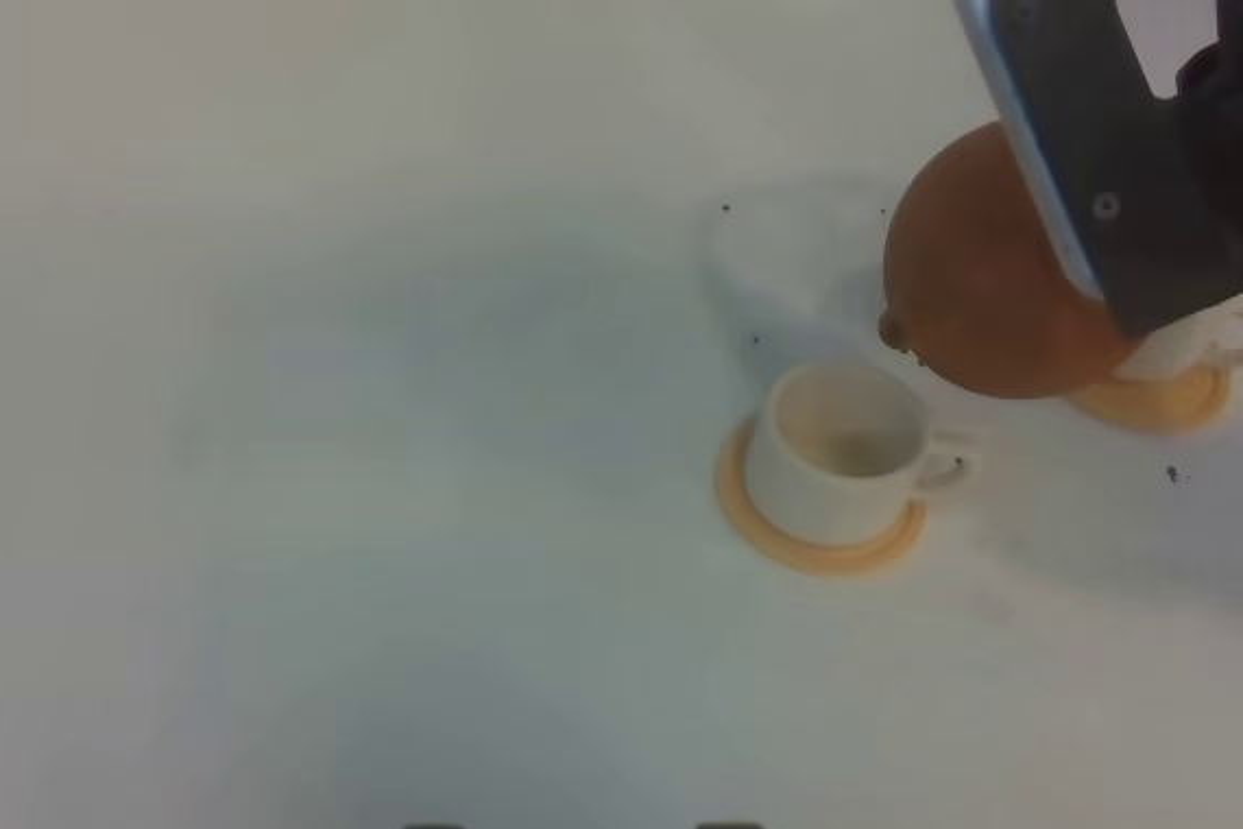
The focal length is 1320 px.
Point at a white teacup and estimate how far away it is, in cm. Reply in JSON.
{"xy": [847, 446], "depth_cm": 46.3}
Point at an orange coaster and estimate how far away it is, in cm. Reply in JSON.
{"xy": [829, 561], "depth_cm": 45.4}
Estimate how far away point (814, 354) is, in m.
0.53
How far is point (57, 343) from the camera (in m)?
0.51
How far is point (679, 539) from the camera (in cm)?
46.4
